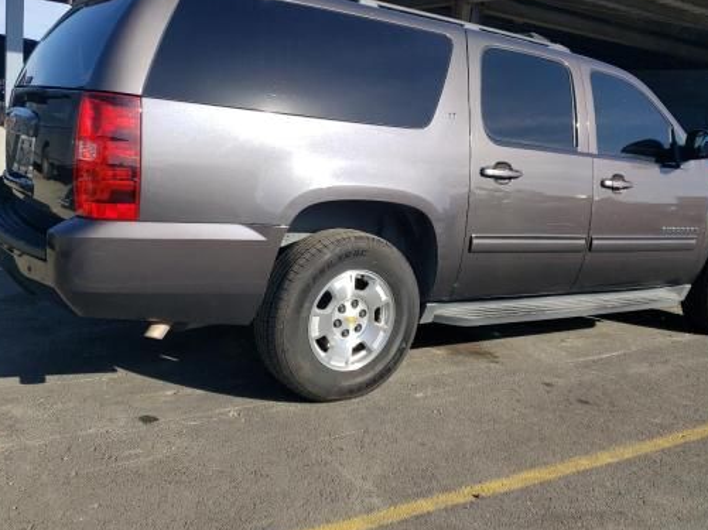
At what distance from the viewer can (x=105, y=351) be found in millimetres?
4655

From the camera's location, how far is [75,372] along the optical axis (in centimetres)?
429

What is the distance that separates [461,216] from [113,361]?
6.78ft

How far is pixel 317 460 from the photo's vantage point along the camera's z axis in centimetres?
338

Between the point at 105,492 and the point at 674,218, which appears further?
the point at 674,218

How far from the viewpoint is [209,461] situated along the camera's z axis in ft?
10.9

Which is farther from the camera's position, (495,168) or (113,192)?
(495,168)

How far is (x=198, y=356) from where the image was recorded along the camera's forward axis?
15.2 feet

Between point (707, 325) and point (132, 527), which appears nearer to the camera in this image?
point (132, 527)

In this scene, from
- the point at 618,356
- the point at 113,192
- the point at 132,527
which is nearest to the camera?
the point at 132,527

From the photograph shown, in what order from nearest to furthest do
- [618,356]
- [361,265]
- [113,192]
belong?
[113,192] → [361,265] → [618,356]

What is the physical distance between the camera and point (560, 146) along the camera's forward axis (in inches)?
185

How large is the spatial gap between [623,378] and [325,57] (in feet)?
8.46

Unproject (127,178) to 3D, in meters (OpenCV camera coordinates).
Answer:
(-0.92, -0.35, 3.31)

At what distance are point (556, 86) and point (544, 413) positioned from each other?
6.52 feet

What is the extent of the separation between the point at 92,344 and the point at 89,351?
0.43 feet

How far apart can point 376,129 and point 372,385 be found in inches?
50.9

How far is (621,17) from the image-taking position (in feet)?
55.2

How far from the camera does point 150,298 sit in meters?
3.49

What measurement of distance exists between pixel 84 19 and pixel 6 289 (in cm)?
276

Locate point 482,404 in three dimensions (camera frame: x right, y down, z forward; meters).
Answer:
(0.66, 0.72, 4.12)

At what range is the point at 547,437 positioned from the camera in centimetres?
375

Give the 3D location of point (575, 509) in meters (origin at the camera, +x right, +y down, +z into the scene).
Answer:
(0.85, 0.94, 3.07)
